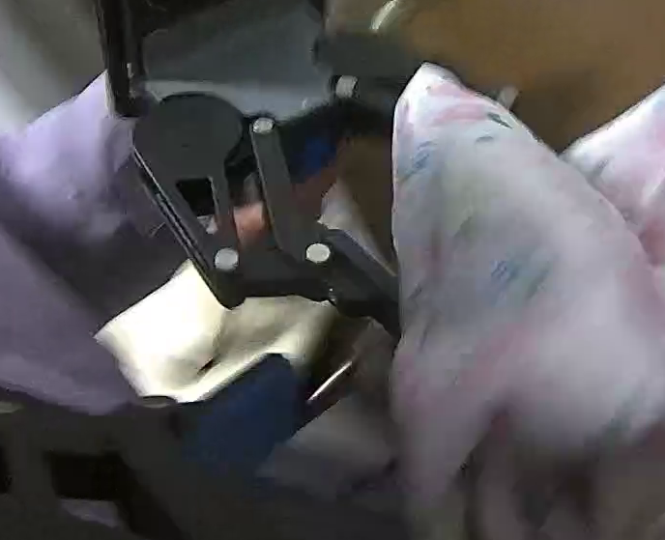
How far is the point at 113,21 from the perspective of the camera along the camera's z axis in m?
0.283

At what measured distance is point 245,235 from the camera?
0.815 feet

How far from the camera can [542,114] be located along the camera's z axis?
1.261ft

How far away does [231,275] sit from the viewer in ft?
0.765
